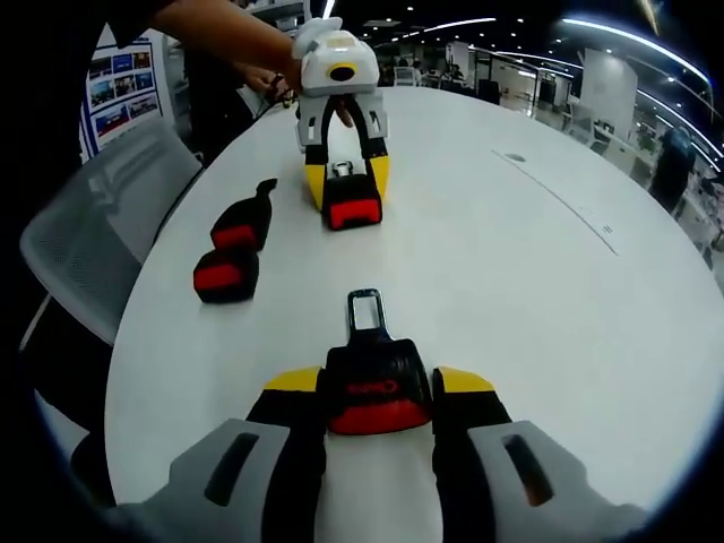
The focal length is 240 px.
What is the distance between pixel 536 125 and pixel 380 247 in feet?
2.991

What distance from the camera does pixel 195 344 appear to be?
0.477 feet

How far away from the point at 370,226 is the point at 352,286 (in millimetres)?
74

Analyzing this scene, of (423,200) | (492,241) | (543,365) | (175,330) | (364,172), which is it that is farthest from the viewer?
(364,172)

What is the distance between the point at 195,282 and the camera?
154mm

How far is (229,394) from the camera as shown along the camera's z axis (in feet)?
0.395

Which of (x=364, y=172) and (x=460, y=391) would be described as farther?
(x=364, y=172)

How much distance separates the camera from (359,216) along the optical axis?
0.709 ft

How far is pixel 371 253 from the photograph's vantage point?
0.203 m

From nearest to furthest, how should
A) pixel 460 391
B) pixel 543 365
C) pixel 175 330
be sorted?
1. pixel 460 391
2. pixel 543 365
3. pixel 175 330

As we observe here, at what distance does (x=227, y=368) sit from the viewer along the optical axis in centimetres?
13.4

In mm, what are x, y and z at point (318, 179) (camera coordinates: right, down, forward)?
(-52, -89, 231)

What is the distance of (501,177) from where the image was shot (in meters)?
0.310

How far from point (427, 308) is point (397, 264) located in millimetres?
47

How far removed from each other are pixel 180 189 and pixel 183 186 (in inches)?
0.51

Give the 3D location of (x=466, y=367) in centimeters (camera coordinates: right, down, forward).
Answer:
(6.0, 6.3, 13.0)

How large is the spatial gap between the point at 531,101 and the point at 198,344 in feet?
18.871

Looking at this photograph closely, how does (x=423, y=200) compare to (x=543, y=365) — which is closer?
(x=543, y=365)

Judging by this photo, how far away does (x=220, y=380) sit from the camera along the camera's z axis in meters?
0.127

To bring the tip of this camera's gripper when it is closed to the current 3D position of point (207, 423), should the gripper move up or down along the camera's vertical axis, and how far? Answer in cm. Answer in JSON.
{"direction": "down", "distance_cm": 4.2}

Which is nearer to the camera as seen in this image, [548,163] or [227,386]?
[227,386]

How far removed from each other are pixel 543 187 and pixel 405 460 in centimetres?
40.5

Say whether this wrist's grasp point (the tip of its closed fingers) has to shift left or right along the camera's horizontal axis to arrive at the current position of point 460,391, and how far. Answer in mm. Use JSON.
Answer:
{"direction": "right", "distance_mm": 33}

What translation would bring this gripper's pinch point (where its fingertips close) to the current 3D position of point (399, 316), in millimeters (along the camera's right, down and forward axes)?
(17, -28, 34)

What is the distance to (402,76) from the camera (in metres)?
2.832

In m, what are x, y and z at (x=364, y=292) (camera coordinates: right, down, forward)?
(-0.003, 0.018, 0.166)

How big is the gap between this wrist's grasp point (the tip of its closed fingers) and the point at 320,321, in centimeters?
5.6
